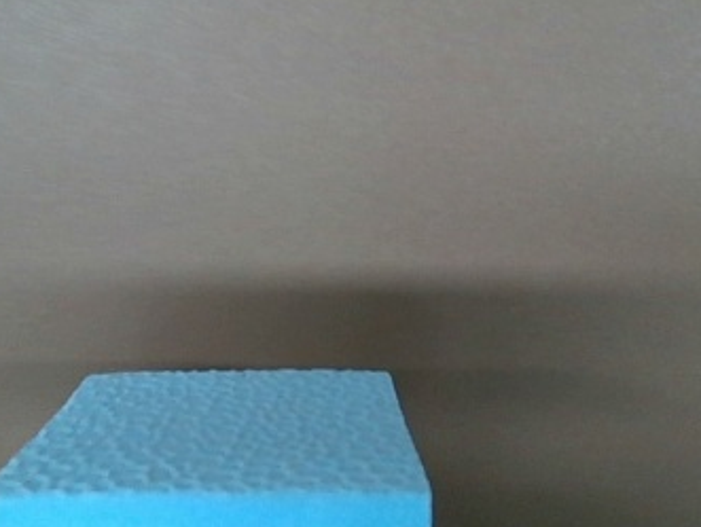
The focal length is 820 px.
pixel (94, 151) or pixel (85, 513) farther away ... Pixel (94, 151)
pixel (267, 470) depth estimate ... 4.5 inches
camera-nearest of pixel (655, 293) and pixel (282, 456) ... Pixel (282, 456)
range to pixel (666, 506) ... 8.2 inches
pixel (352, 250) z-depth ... 7.4 inches
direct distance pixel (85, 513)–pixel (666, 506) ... 6.0 inches
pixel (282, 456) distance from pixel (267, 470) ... 0.2 inches
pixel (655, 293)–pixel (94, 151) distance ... 5.3 inches
